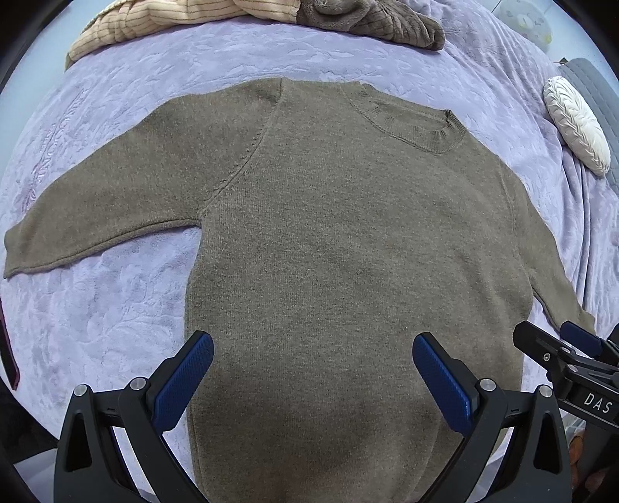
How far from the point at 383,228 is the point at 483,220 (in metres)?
0.15

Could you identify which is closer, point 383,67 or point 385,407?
point 385,407

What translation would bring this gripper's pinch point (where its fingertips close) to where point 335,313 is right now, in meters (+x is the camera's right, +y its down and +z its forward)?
(0.021, 0.007, 0.068)

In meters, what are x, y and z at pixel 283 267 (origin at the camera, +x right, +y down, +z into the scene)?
(-0.023, 0.003, 0.200)

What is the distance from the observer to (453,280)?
0.22 meters

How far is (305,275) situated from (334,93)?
228 mm

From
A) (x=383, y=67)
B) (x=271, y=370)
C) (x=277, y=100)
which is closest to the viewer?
(x=271, y=370)

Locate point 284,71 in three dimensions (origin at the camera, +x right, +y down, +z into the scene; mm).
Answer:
(-36, -253, 239)

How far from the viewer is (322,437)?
0.17m

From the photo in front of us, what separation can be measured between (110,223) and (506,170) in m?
0.55

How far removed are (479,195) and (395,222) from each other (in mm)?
151

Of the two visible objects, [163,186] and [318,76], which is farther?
[318,76]

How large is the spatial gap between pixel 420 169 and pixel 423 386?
23.3cm

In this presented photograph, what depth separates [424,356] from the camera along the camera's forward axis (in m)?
0.10

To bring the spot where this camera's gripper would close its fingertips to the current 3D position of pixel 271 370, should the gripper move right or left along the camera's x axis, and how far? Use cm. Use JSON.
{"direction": "left", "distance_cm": 3.3}

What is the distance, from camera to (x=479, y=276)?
23.0 centimetres

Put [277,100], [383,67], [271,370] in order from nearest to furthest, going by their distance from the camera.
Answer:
[271,370] → [277,100] → [383,67]

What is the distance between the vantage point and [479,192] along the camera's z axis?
0.823ft

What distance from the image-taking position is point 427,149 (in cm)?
24.6

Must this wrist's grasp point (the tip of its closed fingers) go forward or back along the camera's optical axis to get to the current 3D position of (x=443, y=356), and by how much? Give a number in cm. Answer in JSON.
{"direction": "back", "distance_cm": 4.6}

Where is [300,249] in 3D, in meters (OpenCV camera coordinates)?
(-0.009, -0.012, 0.204)

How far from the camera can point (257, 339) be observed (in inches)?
7.33

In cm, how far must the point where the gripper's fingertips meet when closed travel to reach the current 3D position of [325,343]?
7.1

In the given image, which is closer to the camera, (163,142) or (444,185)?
(163,142)

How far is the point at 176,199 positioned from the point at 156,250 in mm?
52

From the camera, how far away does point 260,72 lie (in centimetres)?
23.3

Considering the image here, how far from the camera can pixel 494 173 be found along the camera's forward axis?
26.4cm
